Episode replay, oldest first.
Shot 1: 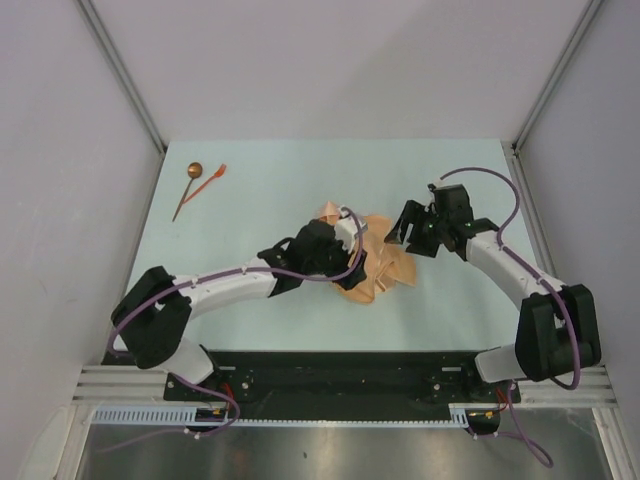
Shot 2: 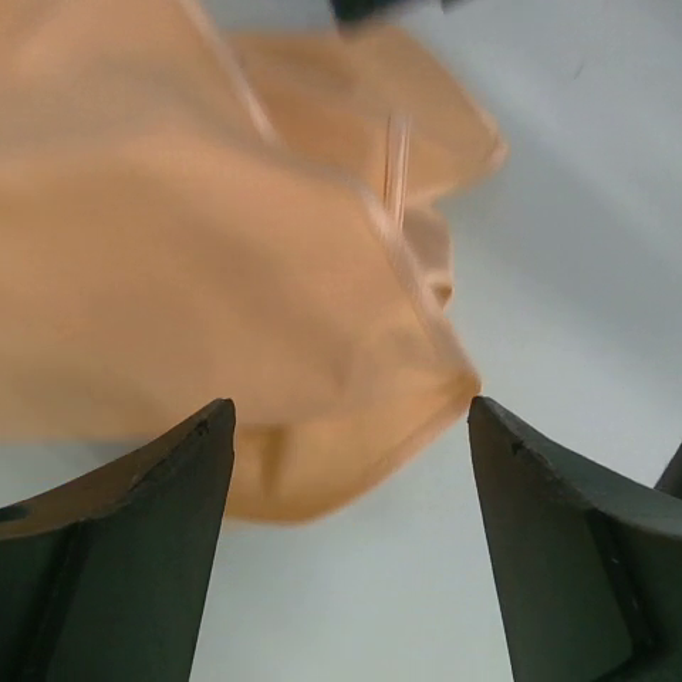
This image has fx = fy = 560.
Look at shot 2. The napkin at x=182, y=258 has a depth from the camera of 20.4 cm.
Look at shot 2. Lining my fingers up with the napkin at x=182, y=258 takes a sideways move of 6.2 cm left.
